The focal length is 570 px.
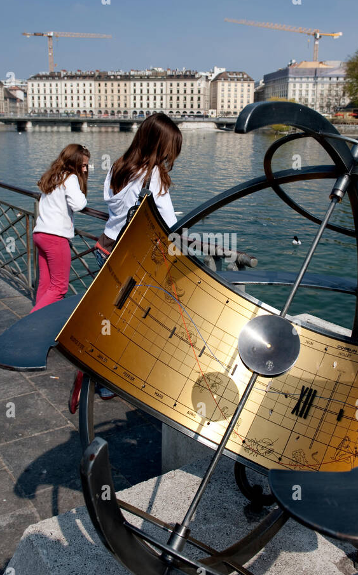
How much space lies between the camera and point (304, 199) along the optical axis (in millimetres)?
20188

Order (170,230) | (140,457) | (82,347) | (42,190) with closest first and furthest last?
1. (82,347)
2. (170,230)
3. (140,457)
4. (42,190)

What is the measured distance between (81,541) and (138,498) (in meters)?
0.30

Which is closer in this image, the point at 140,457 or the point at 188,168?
the point at 140,457

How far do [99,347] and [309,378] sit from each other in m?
0.77

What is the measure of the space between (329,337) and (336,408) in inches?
10.7

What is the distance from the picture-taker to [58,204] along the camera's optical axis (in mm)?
4113

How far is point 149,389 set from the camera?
1.88 metres

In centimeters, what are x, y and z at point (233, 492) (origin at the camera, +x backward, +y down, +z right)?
(-227, 81, 22)

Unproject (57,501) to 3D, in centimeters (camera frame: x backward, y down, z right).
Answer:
(-291, 108, -61)

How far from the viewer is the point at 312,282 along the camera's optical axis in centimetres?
254

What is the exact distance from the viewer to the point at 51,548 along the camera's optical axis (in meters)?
1.91

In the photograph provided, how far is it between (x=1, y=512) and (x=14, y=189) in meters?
3.63

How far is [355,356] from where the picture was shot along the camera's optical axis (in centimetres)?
205

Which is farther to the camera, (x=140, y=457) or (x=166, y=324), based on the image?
(x=140, y=457)

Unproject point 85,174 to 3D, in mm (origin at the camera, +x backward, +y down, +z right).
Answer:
(-4253, -845, -696)

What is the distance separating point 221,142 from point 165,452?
181 feet

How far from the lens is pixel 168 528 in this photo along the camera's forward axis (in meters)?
1.54

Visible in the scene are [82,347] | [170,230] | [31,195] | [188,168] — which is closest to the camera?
[82,347]

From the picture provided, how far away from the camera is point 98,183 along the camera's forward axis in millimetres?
24039

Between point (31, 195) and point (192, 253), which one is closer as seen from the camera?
point (192, 253)

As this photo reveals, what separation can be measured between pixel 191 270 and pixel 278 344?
0.63 metres

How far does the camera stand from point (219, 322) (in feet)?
6.74
